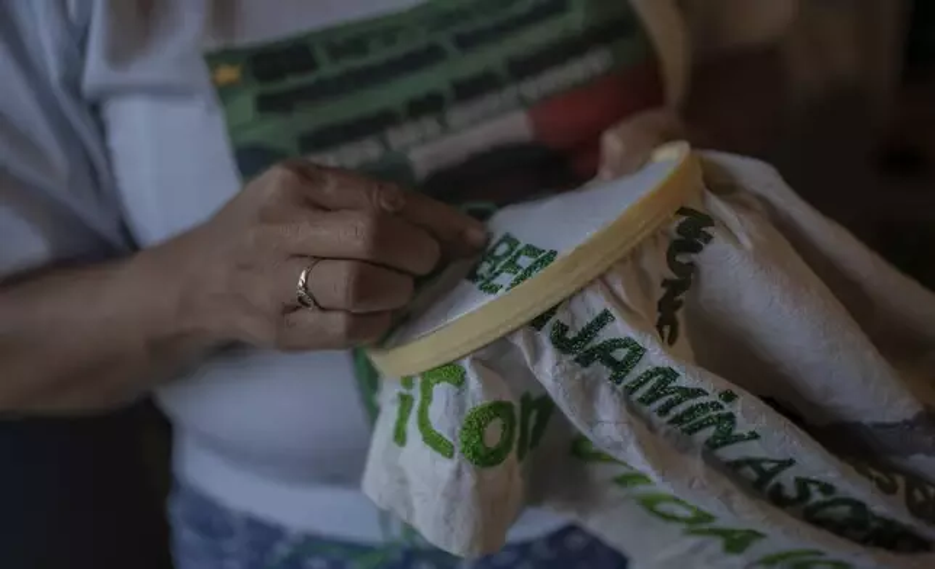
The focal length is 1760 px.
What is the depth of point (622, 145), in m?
0.99
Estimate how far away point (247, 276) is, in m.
0.91
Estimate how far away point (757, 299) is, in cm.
90.4
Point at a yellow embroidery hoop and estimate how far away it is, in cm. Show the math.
Pixel: (550, 276)
Edges: (385, 375), (699, 174)
Span in the image = sqrt((699 - 385)**2 + (375 - 174)**2) = 373 px
True span ~ 18.5 cm
Depth = focal length * true span / span in the image = 1760 * 18.5 / 373 = 87.3 cm
